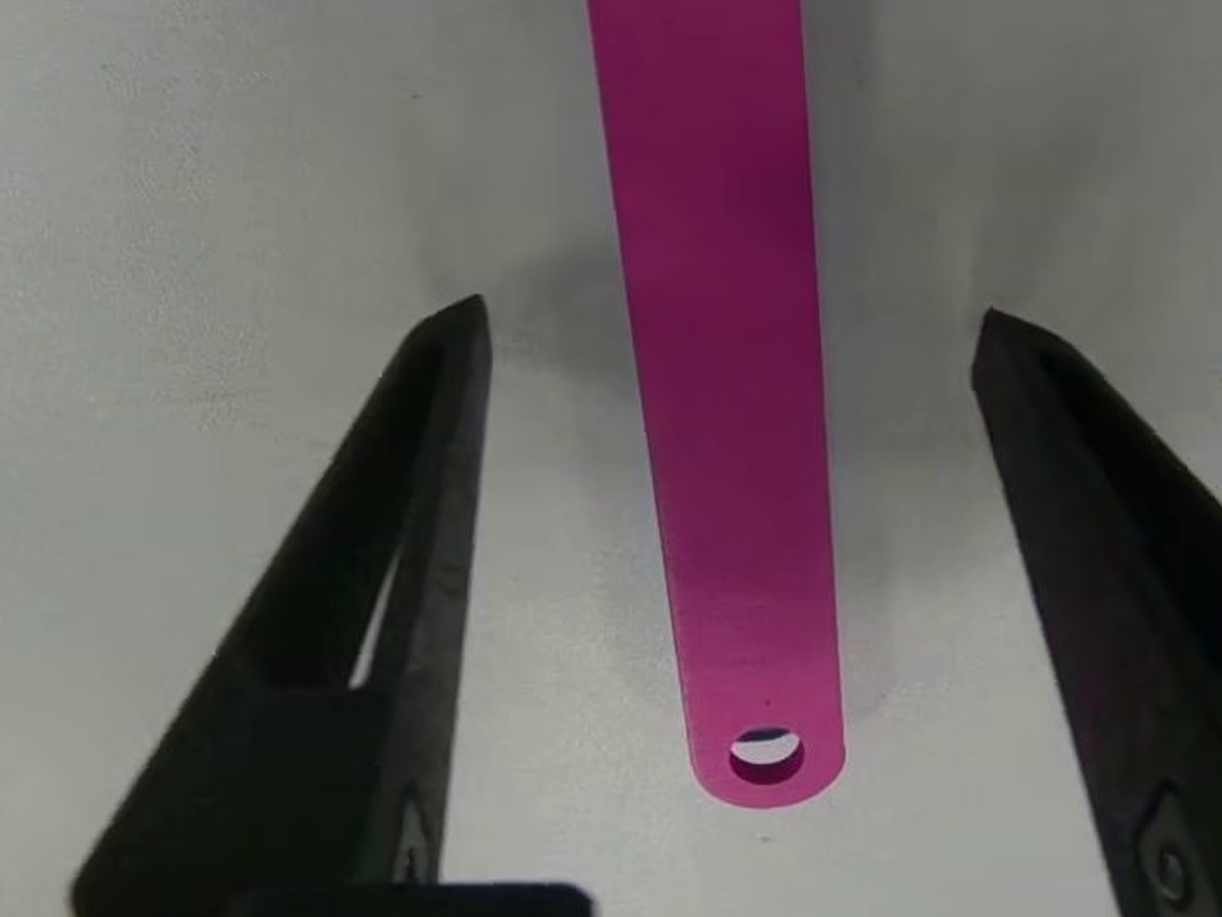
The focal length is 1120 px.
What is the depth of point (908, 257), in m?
0.126
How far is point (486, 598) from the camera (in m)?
0.144
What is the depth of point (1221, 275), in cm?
12.8
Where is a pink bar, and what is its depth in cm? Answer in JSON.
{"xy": [709, 200], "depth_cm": 11.2}
